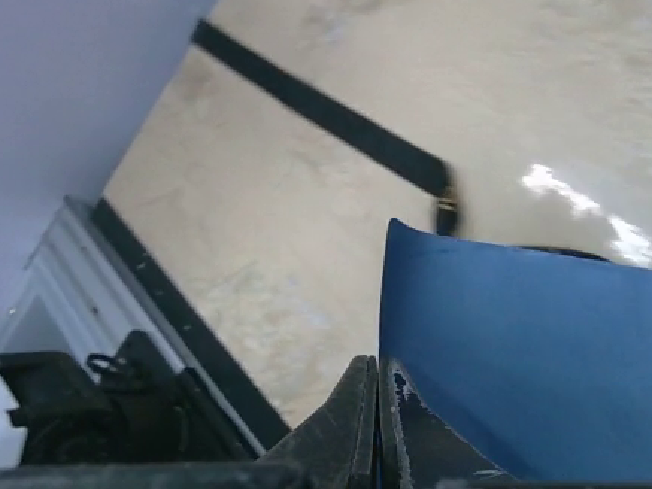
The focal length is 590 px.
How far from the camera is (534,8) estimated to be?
0.394m

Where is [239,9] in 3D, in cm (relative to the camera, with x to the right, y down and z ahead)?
(-7.8, -21.5, 56.9)

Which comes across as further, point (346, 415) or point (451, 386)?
point (451, 386)

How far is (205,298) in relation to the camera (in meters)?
0.511

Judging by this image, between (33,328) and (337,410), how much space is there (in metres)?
0.628

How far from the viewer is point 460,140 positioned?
0.404 meters

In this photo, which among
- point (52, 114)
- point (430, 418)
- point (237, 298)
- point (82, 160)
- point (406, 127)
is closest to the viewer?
point (430, 418)

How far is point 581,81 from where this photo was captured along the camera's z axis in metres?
0.363

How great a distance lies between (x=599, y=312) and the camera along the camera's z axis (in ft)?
0.546

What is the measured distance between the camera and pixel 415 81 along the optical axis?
1.432 ft

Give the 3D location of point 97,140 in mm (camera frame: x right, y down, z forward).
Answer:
(-231, -104, 633)

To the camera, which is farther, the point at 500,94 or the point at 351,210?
the point at 351,210

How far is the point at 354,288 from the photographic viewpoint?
426 mm

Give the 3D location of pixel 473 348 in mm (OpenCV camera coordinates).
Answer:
(43, 30, 165)

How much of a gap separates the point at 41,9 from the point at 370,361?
20.55 inches

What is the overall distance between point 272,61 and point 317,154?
0.355ft

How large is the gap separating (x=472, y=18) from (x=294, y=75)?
0.157 metres

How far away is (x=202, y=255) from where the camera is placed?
0.526 metres

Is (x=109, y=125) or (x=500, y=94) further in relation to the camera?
(x=109, y=125)

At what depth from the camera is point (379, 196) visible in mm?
431

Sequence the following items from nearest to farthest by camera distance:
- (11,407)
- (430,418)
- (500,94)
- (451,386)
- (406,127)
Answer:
(430,418)
(451,386)
(11,407)
(500,94)
(406,127)

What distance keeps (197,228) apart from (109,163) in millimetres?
179

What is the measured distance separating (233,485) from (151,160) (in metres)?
0.593
